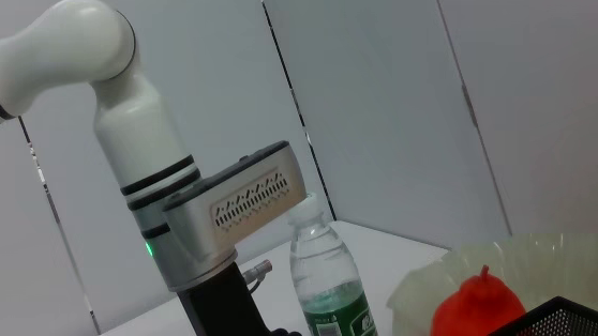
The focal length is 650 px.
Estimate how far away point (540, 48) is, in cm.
58.9
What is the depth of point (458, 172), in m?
0.754
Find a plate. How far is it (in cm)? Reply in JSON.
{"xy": [524, 260], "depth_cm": 64.8}
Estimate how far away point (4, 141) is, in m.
0.894
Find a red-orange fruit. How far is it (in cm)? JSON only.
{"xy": [476, 304], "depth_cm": 54.8}
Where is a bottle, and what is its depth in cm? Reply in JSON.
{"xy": [325, 281], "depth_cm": 58.1}
